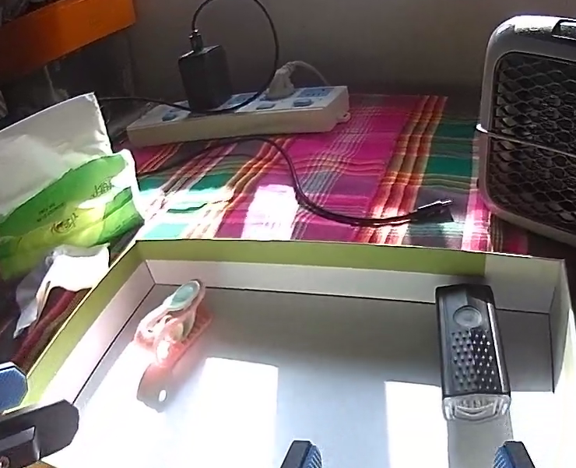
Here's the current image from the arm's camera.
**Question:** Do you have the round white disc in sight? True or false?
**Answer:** false

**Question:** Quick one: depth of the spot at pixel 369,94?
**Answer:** 55.3 centimeters

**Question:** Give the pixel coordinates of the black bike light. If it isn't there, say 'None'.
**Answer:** 473,351

